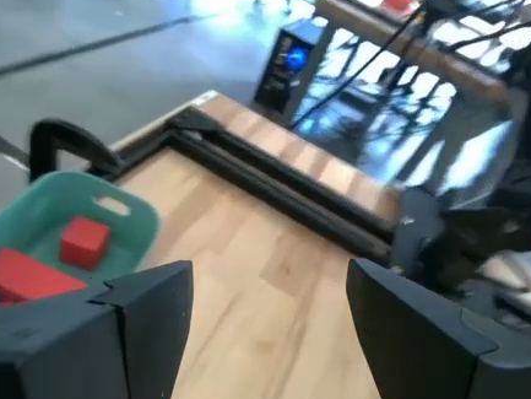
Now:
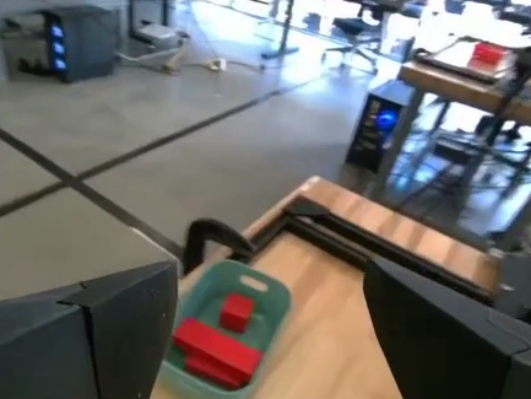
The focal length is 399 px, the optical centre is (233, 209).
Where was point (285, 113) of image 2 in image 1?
[193, 43]
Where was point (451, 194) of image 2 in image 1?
[352, 139]
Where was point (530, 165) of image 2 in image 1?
[419, 119]
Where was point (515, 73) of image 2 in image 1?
[422, 18]
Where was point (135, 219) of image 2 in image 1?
[10, 145]
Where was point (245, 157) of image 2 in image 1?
[147, 86]
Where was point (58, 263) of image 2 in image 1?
out of view
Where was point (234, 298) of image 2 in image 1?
[81, 224]
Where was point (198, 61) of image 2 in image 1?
out of view
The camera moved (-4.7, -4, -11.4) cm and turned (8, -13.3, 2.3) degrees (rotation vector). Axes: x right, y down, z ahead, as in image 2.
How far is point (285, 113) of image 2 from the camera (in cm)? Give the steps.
Same point in image 1: (193, 43)
Lens distortion: small
Corrected for the turn = (193, 43) rotated by (-8, 13.3, -2.3) degrees = (281, 105)
Shift in y = 105 - 113 = -8 px, too small to triangulate
Depth ≈ 319.1 cm
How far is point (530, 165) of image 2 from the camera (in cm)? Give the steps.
Same point in image 1: (419, 119)
Lens distortion: small
Corrected for the turn = (419, 119) rotated by (-8, 13.3, -2.3) degrees = (538, 157)
Shift in x = 538 - 530 = 8 px, too small to triangulate
Depth ≈ 263.0 cm
